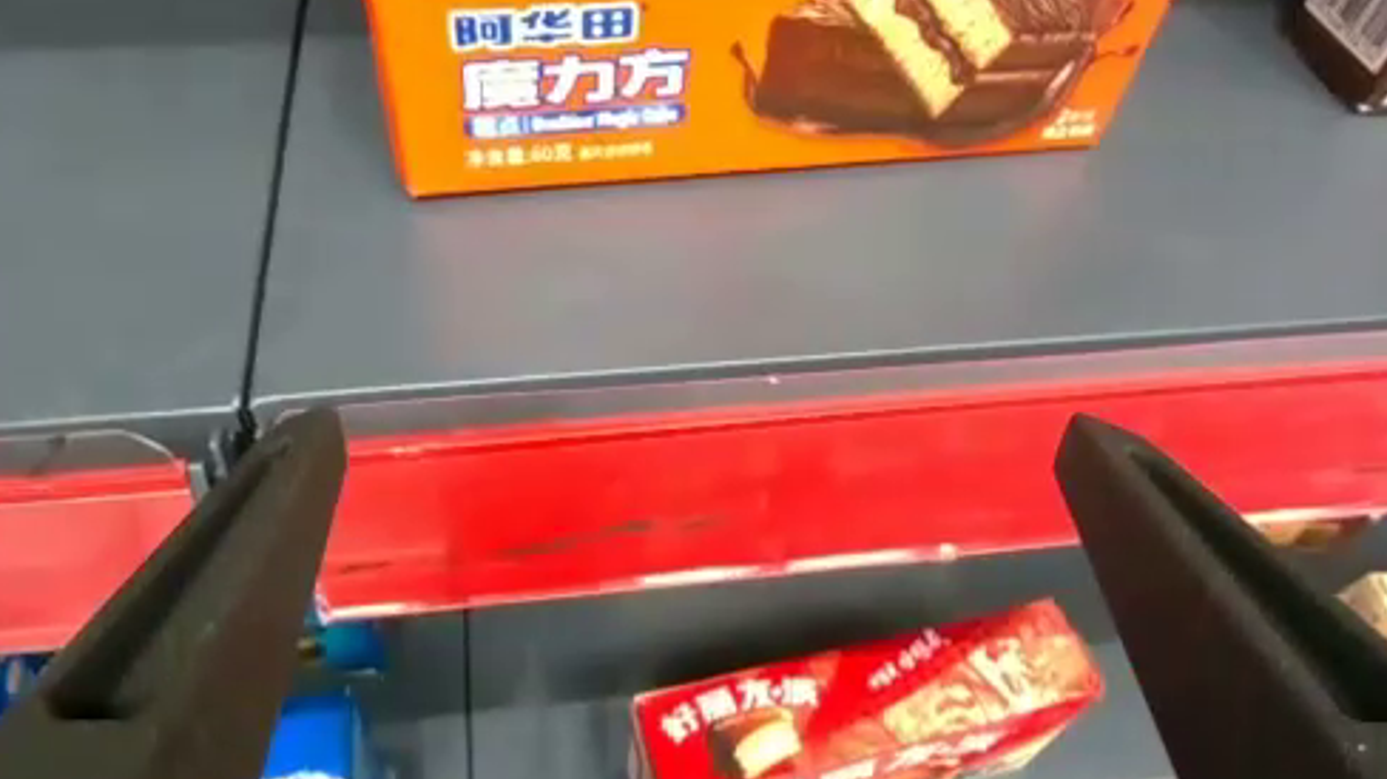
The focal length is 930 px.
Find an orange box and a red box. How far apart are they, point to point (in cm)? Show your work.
Orange box: pixel (578, 69), depth: about 20.0 cm
Red box: pixel (780, 743), depth: about 43.9 cm
Gap across the image: about 23.1 cm
Depth gap = 43.9 - 20.0 = 23.9 cm
Total distance = sqrt(gap across the image^2 + depth gap^2) = sqrt(23.1^2 + 23.9^2) = 33.2 cm
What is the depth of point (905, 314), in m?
0.203
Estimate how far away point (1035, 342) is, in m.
0.200
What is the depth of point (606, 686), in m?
0.548
